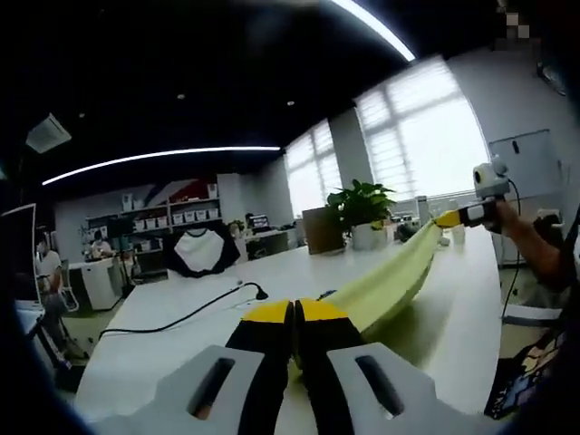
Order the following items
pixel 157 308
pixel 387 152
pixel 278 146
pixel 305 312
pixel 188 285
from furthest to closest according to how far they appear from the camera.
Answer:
1. pixel 278 146
2. pixel 387 152
3. pixel 188 285
4. pixel 157 308
5. pixel 305 312

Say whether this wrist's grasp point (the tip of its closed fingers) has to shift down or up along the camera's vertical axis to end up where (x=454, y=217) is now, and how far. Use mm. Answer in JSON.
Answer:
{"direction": "up", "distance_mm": 47}

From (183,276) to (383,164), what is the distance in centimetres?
270.0

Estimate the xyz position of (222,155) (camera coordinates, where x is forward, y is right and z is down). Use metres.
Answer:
(4.678, -2.000, -1.603)

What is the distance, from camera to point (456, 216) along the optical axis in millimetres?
243

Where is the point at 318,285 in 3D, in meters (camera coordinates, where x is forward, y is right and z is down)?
(0.587, 0.070, 0.227)

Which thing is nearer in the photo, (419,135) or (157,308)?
(157,308)

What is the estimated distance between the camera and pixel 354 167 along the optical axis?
2.88 m

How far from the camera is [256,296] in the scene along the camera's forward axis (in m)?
0.54

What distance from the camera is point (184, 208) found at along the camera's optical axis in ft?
14.55

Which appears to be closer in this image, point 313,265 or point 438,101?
point 313,265

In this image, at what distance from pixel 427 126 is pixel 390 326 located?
98.79 inches

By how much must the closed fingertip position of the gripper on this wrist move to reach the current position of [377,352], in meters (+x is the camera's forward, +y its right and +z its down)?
(-0.072, 0.033, 0.001)

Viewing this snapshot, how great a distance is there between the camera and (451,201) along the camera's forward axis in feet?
2.55

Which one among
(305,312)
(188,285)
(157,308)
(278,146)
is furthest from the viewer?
(278,146)

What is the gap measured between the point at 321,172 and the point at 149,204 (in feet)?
14.70

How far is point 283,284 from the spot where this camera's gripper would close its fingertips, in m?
0.56

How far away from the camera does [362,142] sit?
267.9cm

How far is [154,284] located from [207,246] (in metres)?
0.41

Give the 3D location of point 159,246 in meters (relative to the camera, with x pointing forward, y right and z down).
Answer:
(3.925, -3.514, 0.796)

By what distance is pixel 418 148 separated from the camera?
1.99m

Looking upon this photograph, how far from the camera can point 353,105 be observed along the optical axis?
2640 millimetres

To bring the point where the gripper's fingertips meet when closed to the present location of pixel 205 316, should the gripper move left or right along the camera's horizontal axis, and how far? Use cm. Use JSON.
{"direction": "left", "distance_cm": 25.0}

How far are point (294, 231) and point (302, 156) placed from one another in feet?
5.58

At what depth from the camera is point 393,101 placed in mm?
2105

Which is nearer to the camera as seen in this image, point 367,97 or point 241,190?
point 367,97

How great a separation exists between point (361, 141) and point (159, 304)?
3.02 m
